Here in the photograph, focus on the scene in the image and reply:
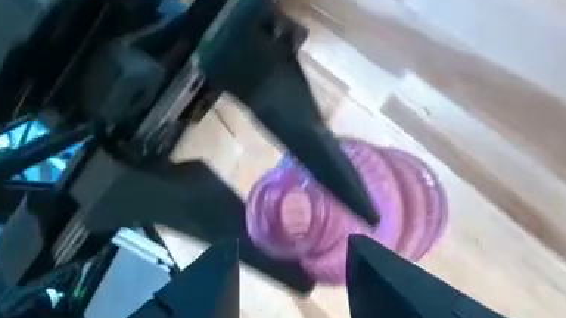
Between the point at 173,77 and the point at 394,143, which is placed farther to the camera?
the point at 394,143

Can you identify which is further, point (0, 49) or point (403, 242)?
point (403, 242)

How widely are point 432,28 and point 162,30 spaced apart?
1.107ft

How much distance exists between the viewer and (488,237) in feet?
1.260

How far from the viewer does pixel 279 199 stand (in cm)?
16.3

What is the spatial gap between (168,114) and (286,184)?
1.94 inches

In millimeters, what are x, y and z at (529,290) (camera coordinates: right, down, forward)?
(181, 97, 361)

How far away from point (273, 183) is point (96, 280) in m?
0.665

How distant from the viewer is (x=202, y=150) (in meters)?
0.613

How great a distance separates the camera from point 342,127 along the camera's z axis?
48.3 centimetres

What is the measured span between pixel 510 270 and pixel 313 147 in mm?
286

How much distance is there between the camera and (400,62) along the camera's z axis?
451 mm

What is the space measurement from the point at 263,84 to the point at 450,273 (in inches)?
12.18

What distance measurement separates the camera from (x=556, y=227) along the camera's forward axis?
0.356 meters

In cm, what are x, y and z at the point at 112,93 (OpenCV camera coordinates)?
(-5.3, -2.1, 14.7)

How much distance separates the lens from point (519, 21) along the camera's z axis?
1.279 feet

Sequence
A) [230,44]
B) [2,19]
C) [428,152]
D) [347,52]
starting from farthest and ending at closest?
[347,52], [428,152], [230,44], [2,19]

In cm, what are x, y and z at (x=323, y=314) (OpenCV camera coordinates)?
(3.9, 15.3, 46.9)

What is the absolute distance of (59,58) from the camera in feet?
0.452

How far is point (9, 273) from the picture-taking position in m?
0.167

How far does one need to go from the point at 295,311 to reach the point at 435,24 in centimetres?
30.5

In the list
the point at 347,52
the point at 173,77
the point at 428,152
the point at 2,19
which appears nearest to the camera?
the point at 2,19

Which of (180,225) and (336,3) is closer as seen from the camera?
(180,225)
